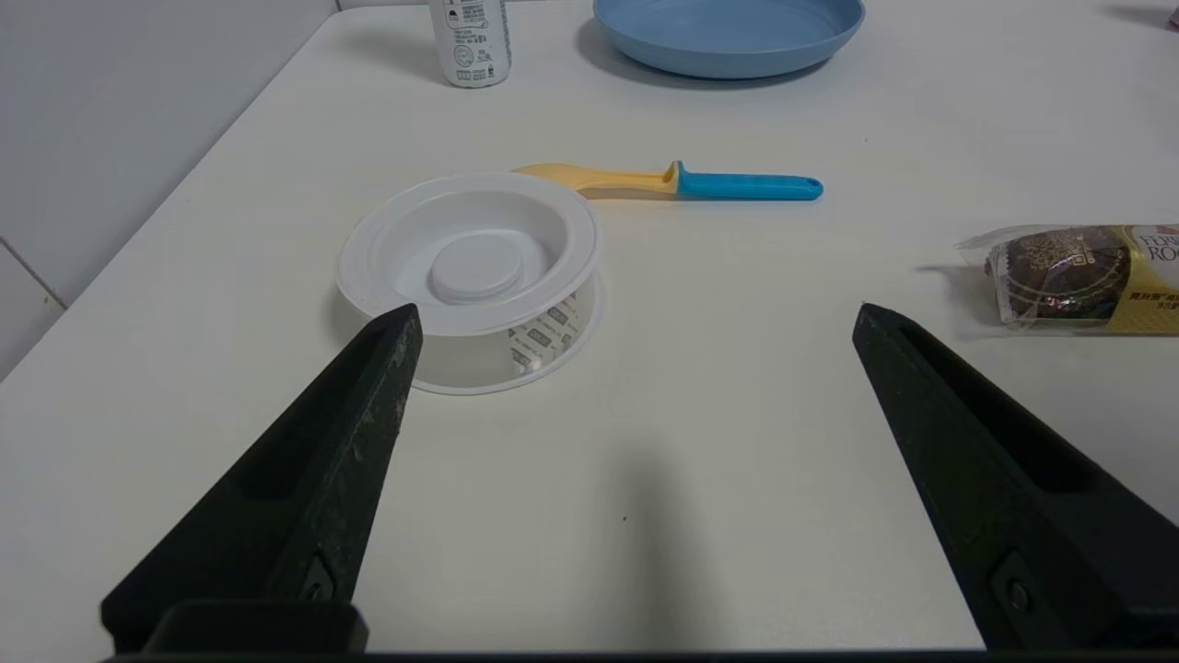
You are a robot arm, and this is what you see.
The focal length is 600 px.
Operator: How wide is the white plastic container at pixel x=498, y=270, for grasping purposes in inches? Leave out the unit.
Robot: 3.6
